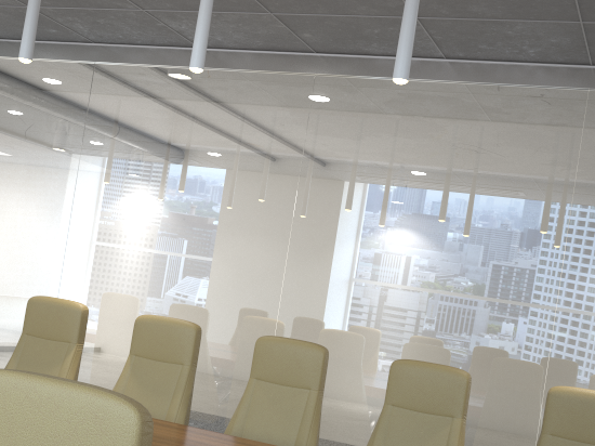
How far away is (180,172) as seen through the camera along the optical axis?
25.4 ft

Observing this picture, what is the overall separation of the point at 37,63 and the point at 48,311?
126 inches

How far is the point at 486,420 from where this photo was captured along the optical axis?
6.65 meters

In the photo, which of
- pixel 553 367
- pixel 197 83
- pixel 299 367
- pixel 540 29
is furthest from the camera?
pixel 197 83

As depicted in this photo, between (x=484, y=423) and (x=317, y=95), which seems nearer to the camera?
(x=484, y=423)

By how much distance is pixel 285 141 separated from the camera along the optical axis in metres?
7.45

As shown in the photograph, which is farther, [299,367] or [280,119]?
[280,119]

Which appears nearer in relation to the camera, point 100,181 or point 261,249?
point 261,249

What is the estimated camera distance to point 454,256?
688 centimetres

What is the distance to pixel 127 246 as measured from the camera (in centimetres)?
782

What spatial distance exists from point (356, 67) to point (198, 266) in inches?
77.2

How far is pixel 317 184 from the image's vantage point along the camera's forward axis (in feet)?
24.0

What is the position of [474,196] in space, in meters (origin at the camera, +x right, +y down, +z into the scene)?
(1.25, -0.18, 6.89)

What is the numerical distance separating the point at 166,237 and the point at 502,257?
2.66 m

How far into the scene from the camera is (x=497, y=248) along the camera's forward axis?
22.3ft

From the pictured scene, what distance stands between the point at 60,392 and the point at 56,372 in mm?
4131

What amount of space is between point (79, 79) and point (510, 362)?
168 inches

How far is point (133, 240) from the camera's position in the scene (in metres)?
7.81

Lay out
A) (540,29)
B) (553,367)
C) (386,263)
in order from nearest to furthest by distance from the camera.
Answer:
(540,29), (553,367), (386,263)

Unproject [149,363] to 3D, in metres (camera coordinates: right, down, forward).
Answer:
(-0.88, 0.83, 5.63)

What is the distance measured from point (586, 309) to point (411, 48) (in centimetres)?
303

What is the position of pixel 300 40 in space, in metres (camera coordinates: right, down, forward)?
(0.02, -1.33, 7.12)

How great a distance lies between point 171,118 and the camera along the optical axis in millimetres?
7821
